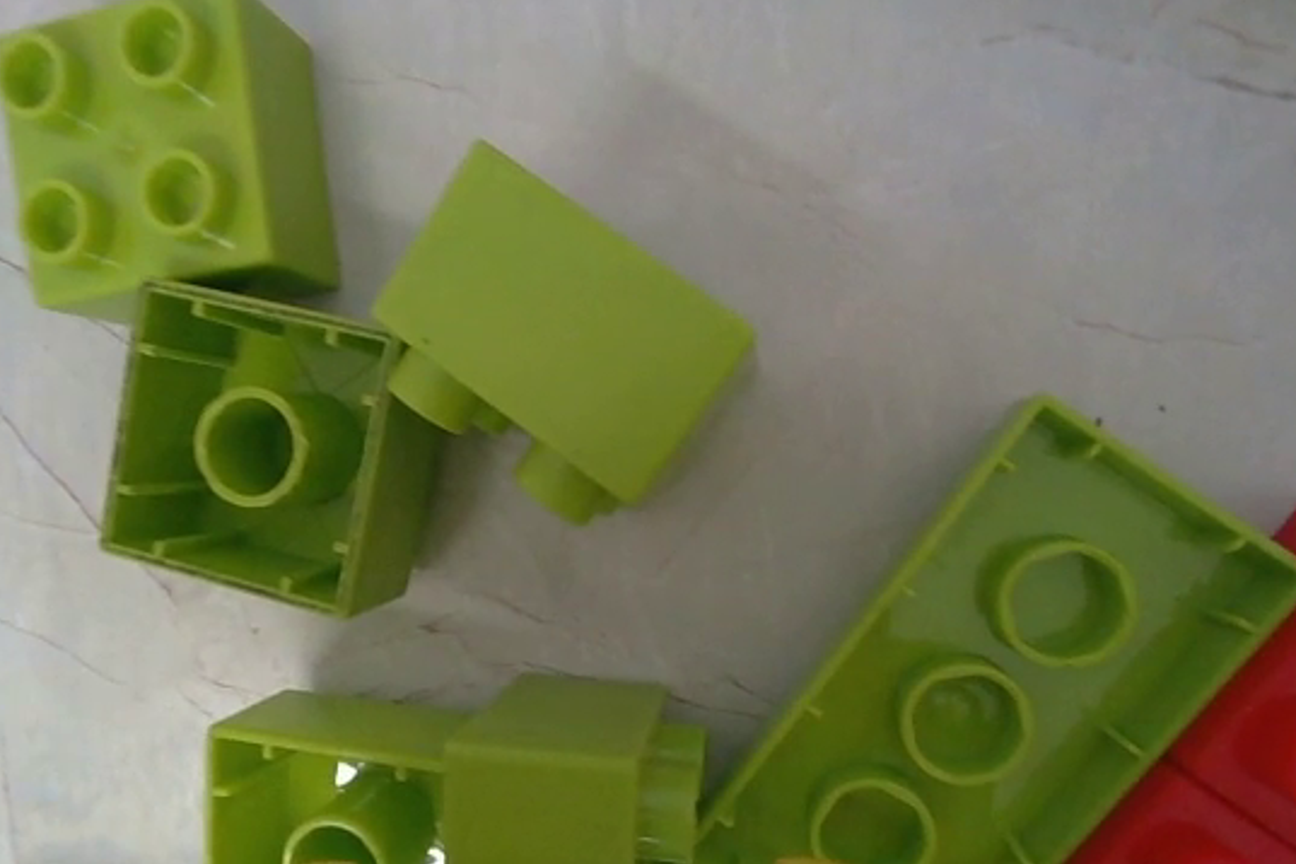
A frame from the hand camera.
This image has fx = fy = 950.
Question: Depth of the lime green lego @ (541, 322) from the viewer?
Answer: 87 mm

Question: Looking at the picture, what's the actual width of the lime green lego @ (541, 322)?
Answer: 31 mm

